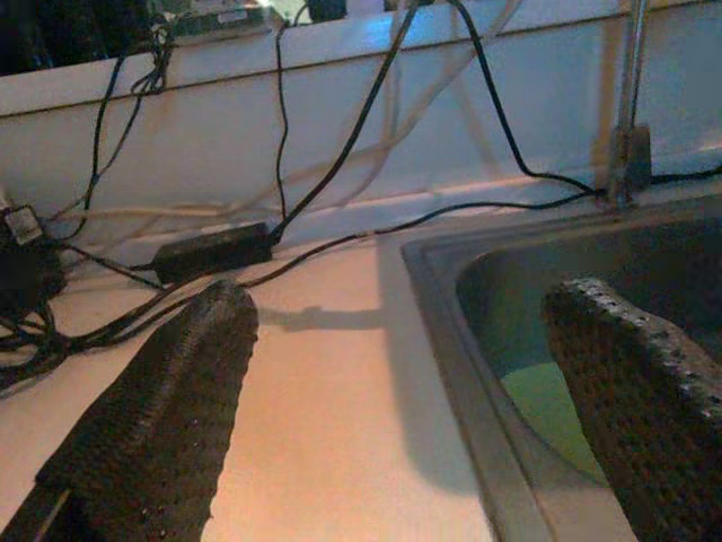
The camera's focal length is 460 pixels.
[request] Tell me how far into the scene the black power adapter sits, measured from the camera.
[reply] 509 mm.
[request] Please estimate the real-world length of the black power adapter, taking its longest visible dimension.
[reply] 145 mm.
